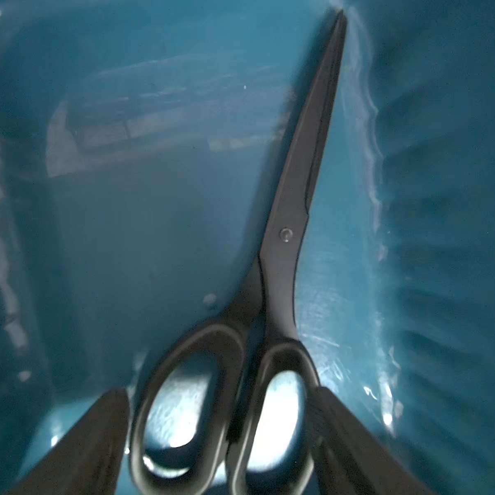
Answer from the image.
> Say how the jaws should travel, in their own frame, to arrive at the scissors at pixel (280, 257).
right 0.8 in / up 1.4 in / forward 1.3 in
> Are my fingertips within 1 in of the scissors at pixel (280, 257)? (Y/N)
N
